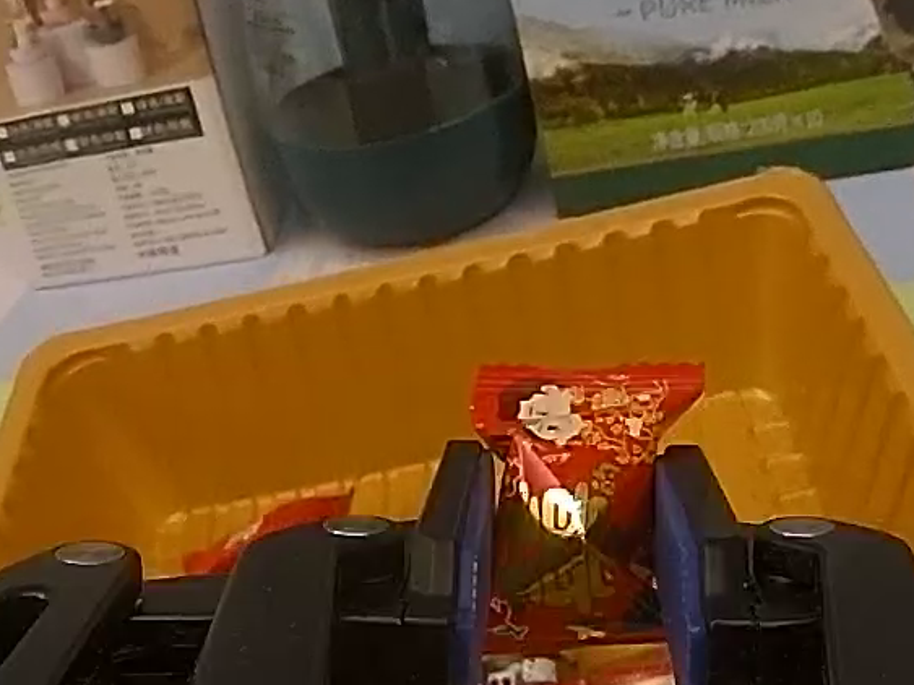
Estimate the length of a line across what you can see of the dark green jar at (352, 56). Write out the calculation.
True span ≈ 11.4 cm
Edge pixels: (259, 77), (511, 23)
Span in the image = √((511 − 259)² + (77 − 23)²) = 258 px
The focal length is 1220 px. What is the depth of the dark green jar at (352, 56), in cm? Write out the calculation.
Distance = focal length × true span ÷ span in the image = 1220 × 11.4 ÷ 258 = 53.9 cm
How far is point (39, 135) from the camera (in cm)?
54.2
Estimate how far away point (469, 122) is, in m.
0.526
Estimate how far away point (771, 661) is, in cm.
9.2
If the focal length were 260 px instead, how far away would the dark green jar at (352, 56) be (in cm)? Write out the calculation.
Distance = focal length × true span ÷ span in the image = 260 × 11.4 ÷ 258 = 11.5 cm
